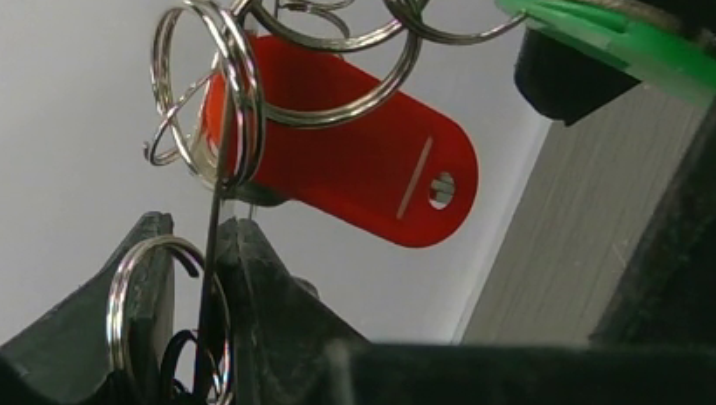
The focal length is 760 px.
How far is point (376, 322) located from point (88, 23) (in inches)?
16.35

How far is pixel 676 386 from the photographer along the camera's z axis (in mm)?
38

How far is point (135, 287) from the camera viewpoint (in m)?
0.097

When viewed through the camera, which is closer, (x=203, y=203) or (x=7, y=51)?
(x=7, y=51)

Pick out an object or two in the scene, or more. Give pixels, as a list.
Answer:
- keyring (247, 100)

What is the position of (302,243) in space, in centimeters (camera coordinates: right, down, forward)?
(-5.7, 4.0, 75.8)

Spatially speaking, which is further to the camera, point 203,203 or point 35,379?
point 203,203

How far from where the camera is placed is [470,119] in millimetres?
796

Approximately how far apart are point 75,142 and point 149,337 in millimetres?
624

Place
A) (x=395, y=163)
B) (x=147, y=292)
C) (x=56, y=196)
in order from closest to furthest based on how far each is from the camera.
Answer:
1. (x=147, y=292)
2. (x=395, y=163)
3. (x=56, y=196)

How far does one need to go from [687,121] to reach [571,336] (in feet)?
0.634

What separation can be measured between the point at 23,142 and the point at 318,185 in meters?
0.600

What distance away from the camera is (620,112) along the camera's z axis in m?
0.706

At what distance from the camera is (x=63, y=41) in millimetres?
633

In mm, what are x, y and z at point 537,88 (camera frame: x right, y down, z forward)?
(32, -21, 147)

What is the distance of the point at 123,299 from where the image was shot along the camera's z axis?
9.2cm

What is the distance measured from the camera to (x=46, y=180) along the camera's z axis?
2.143 ft

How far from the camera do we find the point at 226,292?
9.9 cm
